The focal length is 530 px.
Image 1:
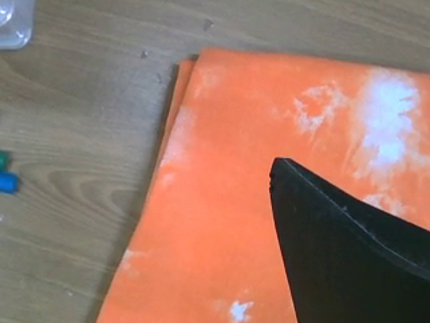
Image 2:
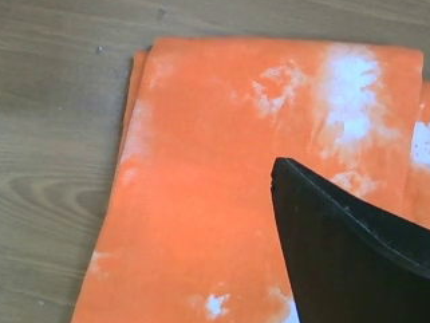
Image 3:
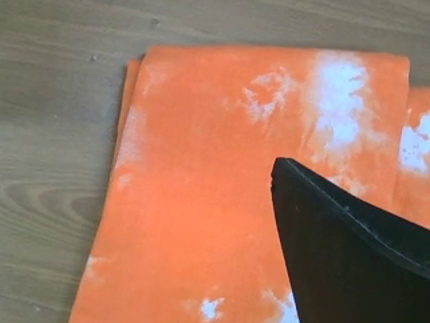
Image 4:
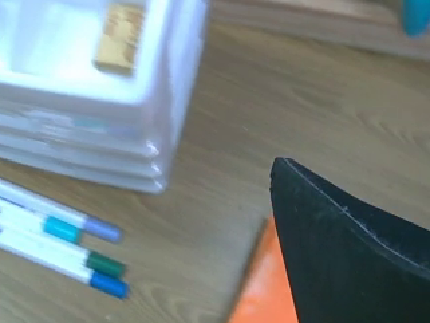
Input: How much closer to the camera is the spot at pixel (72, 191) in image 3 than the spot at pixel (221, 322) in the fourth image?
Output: 10.3 cm.
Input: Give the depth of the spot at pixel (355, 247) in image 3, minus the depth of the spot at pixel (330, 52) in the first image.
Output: -27.1 cm.
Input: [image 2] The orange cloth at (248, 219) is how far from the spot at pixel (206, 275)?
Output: About 4.1 cm.
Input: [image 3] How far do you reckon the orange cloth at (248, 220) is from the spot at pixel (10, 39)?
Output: About 18.8 cm.
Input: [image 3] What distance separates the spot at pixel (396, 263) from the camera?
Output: About 8.2 cm.
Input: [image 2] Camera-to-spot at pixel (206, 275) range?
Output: About 32.1 cm.
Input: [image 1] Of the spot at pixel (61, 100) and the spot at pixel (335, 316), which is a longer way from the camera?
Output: The spot at pixel (61, 100).
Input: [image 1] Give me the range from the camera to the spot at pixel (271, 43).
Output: About 35.7 cm.
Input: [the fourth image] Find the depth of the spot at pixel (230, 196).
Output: About 45.6 cm.
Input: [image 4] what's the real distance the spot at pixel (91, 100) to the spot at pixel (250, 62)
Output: About 26.7 cm.
